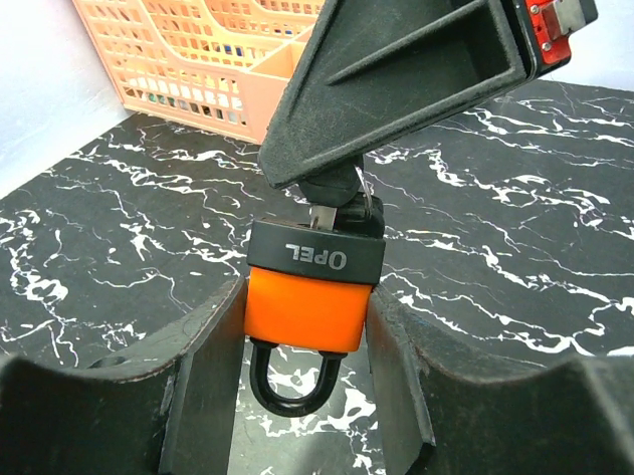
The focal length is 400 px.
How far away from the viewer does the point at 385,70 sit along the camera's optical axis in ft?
0.402

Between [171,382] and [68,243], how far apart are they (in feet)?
1.242

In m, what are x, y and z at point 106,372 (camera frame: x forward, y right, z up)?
(0.062, -0.034, -0.022)

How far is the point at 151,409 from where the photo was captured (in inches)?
2.37

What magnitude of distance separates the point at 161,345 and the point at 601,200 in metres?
0.400

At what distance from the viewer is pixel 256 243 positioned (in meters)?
0.130

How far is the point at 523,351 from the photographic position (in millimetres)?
263

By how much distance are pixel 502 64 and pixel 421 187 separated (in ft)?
0.915

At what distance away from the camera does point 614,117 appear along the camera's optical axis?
0.441 meters

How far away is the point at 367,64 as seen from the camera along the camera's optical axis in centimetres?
12.0

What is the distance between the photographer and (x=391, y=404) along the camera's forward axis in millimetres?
94

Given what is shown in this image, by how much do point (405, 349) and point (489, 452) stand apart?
0.034m

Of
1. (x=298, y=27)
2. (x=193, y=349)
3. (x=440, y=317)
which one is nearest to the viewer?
(x=193, y=349)

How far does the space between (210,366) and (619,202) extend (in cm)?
39.5

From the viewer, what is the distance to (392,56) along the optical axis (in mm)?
120

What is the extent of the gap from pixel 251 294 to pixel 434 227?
0.253m

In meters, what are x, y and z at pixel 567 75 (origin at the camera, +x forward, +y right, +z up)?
(0.510, 0.323, 0.209)

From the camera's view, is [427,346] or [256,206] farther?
[256,206]

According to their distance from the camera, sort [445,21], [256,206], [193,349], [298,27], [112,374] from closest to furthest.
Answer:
[112,374] < [193,349] < [445,21] < [256,206] < [298,27]

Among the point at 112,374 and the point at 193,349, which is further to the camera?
the point at 193,349

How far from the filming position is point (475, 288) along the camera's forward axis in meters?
0.301

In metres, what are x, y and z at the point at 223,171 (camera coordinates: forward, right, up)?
(0.437, -0.104, 0.074)

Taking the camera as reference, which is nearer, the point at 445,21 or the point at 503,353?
the point at 445,21
